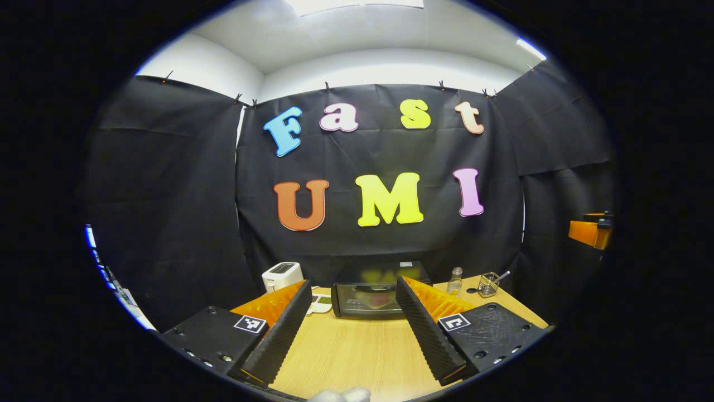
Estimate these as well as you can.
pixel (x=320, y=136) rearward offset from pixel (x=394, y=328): 0.454 metres
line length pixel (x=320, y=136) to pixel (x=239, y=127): 0.611 metres
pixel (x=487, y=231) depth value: 0.750 metres
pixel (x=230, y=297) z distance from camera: 0.670 metres
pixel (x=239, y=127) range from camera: 0.907 metres
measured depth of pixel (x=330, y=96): 0.906 metres
